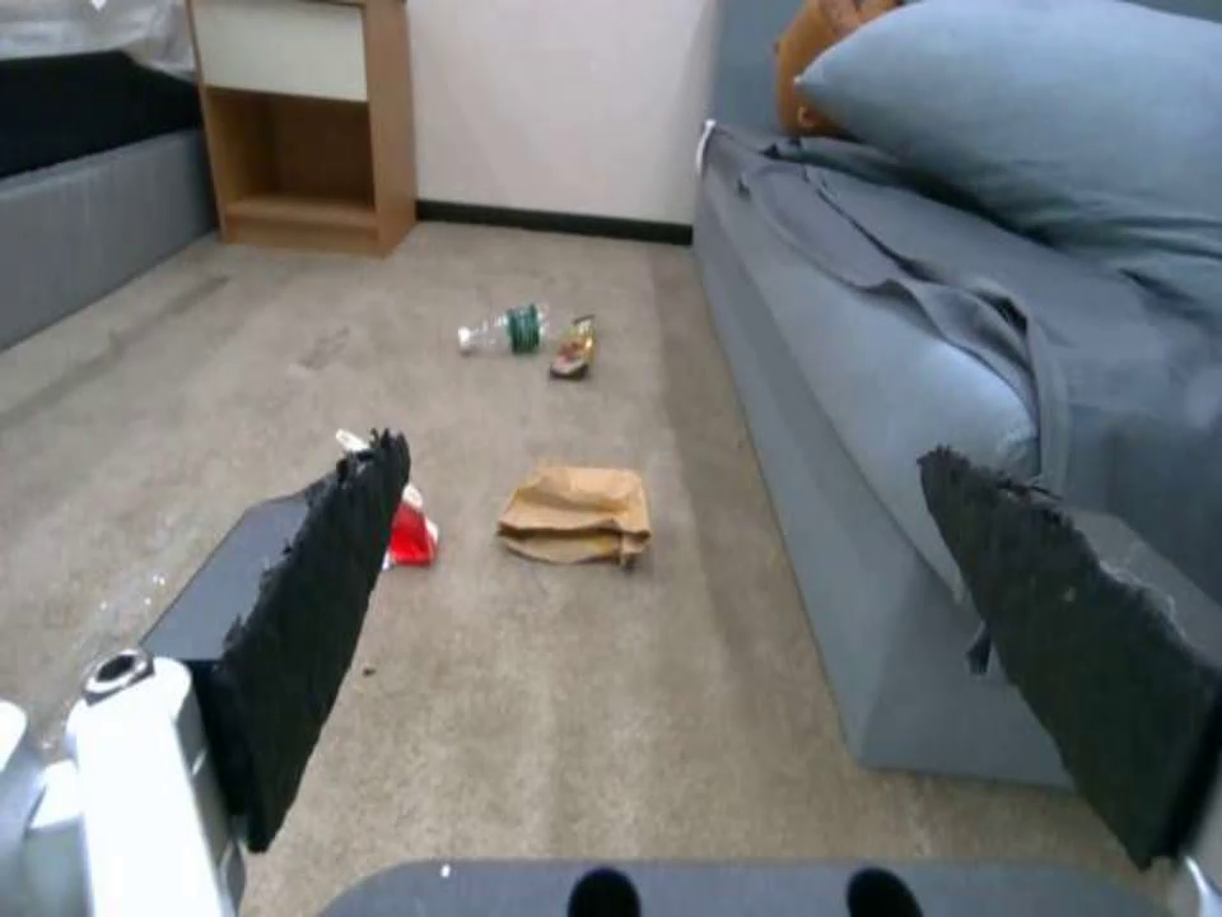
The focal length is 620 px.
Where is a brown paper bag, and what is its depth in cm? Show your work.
Position in the image: (570, 513)
Edge pixels: (502, 512), (648, 517)
Apparent span = √((648 - 502)² + (517 - 512)²) = 146 px
Actual span ≈ 17.8 cm
Depth = focal length × actual span / apparent span = 620 × 17.8 / 146 = 75.6 cm
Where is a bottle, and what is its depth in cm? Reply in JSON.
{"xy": [516, 333], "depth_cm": 117.8}
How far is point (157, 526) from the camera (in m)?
0.74
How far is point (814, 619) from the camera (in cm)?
70.4
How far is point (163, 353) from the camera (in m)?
1.06
